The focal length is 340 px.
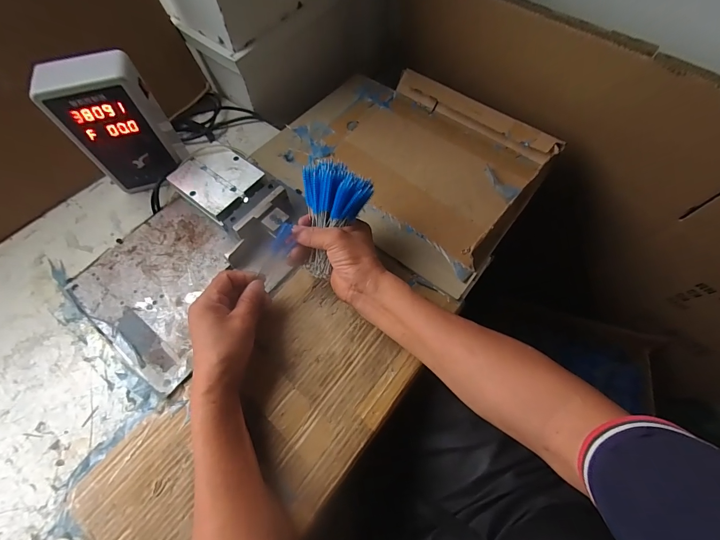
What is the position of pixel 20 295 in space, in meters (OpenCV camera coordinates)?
(-0.476, 0.036, 0.476)

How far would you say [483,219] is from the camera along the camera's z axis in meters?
0.508

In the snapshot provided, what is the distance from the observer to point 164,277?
470mm

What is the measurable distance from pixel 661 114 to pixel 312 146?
0.518 meters

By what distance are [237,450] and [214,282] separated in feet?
0.577

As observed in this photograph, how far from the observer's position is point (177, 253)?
488mm

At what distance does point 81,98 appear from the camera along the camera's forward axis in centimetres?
41.3

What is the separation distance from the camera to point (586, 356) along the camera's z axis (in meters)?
0.798

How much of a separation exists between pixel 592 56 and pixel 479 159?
0.642 feet

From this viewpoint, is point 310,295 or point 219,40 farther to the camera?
point 219,40

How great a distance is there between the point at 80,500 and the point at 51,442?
8.0 cm

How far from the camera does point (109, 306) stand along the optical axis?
45.5cm

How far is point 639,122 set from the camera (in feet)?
1.686

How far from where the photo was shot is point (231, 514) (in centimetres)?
30.6

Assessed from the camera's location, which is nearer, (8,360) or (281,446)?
(281,446)

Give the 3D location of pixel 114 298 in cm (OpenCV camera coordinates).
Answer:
(-33.2, 3.8, 46.0)

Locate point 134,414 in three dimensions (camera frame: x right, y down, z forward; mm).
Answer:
(-267, 172, 403)

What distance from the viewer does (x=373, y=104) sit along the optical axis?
636 mm

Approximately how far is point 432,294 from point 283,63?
47.7 cm

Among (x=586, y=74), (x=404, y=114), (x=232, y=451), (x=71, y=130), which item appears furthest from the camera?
(x=404, y=114)

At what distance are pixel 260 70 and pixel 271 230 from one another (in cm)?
31.4

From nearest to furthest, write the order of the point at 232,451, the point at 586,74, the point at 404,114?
the point at 232,451 → the point at 586,74 → the point at 404,114
